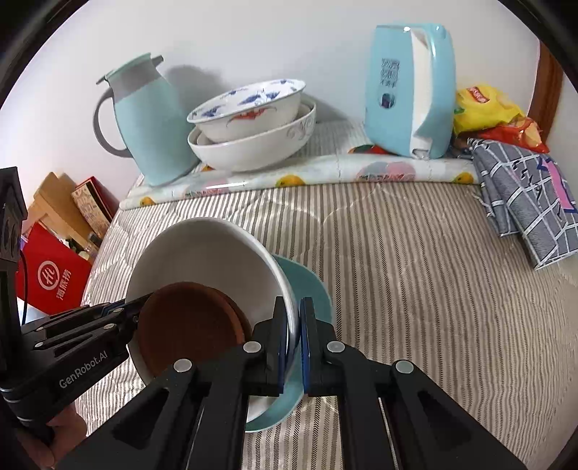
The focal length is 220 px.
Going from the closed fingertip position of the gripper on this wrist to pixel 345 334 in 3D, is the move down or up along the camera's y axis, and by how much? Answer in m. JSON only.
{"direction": "down", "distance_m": 0.040}

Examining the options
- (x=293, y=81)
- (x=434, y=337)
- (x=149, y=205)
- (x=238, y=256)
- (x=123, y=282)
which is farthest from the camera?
(x=149, y=205)

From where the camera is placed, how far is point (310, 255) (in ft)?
0.749

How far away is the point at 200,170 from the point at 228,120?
15.6 cm

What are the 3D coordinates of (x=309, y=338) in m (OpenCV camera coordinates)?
(0.007, 0.036, 0.083)

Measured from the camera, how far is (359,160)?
26.0 centimetres

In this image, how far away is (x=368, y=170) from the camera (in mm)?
252

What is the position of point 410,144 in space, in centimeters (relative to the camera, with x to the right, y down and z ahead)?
(16.0, -14.0, 25.1)

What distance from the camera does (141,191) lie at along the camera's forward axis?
342 millimetres

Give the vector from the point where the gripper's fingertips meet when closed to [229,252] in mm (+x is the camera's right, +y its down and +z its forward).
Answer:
(-42, -33, 10)

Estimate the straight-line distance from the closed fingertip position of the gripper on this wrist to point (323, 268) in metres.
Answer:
0.094

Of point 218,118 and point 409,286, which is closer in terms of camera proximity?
point 409,286

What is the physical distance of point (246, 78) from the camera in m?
0.314

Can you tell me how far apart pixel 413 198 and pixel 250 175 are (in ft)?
0.701

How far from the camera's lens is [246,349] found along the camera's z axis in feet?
0.247

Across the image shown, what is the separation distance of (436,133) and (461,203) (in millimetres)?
99

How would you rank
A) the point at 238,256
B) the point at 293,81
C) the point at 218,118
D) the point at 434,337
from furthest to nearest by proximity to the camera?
the point at 293,81 → the point at 218,118 → the point at 434,337 → the point at 238,256

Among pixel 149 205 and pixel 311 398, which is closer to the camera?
pixel 311 398

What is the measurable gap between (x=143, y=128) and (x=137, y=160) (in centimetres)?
6.9

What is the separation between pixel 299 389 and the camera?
0.126 metres

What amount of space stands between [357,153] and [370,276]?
201 mm

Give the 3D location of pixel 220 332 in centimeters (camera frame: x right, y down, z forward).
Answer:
(-4.1, 4.9, 11.6)

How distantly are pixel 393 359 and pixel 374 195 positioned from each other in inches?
7.43

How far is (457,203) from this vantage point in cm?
23.3

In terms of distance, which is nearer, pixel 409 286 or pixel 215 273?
pixel 215 273

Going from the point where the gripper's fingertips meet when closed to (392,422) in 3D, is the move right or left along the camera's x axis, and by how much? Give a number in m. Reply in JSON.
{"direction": "right", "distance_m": 0.030}

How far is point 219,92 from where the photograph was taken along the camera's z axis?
334 millimetres
